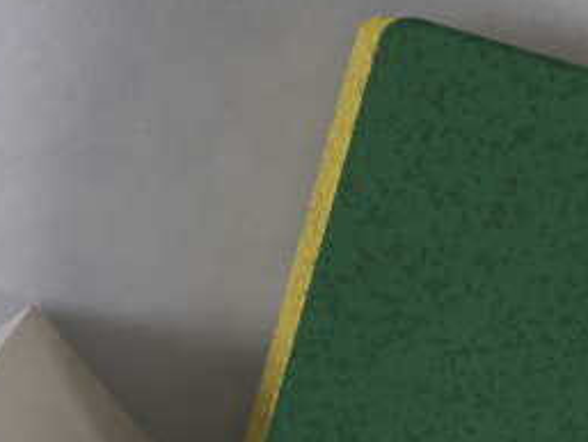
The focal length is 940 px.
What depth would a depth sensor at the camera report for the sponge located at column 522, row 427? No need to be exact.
122mm
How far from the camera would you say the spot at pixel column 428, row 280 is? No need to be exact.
118mm
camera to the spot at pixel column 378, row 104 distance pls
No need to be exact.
113mm
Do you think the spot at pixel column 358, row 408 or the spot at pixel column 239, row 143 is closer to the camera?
the spot at pixel column 358, row 408
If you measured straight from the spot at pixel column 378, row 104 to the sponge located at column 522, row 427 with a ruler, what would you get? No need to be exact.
47mm
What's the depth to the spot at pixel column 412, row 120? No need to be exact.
113mm
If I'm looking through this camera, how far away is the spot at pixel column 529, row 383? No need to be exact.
121mm
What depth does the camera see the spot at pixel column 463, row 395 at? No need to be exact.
121mm
